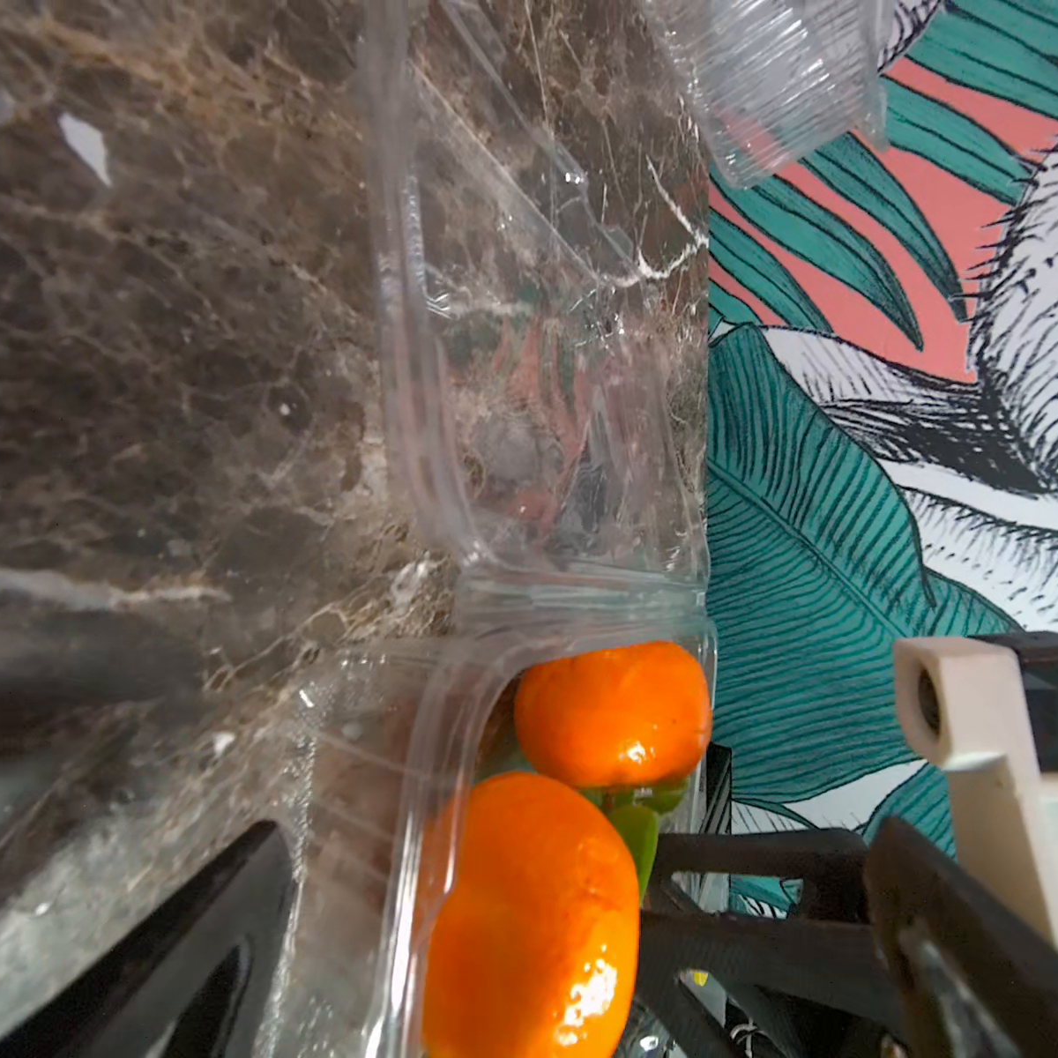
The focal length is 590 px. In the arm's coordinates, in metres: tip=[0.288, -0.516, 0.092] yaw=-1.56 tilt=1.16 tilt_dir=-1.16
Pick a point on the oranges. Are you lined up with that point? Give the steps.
Oranges: at (614, 715)
Going straight down, the gripper lands at: (272, 754)
Error right in the picture ≈ 0.082 m
Error up in the picture ≈ -0.016 m (as if seen from straight overhead; perspective puts the point's pixel above the landing spot)
Picture right, in the arm's axes = (cos(yaw), sin(yaw)) = (cos(-1.56), sin(-1.56)) = (0.011, -1.000)
Picture up, in the arm's axes = (-sin(yaw), cos(yaw)) = (1.000, 0.011)
Move = error right × picture right + error up × picture up = 0.082 × (0.011, -1.000) + (-0.016) × (1.000, 0.011) = (-0.015, -0.082) m
Target = tip + move = (0.288, -0.516) + (-0.015, -0.082) = (0.273, -0.598) m
Distance to move = √((-0.015)² + (-0.082)²) = 0.083 m
Lined up (within 0.02 m)? 0.083 ≥ 0.02, so no
